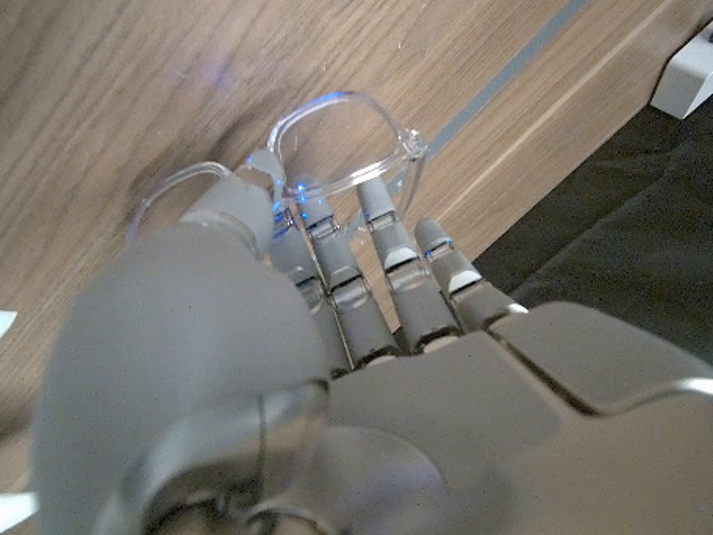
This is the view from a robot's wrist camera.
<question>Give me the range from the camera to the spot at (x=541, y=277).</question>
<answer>19.2 inches</answer>
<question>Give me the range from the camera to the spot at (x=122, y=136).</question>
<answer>6.4 inches</answer>
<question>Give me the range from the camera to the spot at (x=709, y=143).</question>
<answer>18.2 inches</answer>
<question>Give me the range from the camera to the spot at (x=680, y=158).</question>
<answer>18.4 inches</answer>
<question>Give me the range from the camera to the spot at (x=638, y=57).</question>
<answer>16.0 inches</answer>
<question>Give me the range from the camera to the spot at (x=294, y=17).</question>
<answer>6.9 inches</answer>
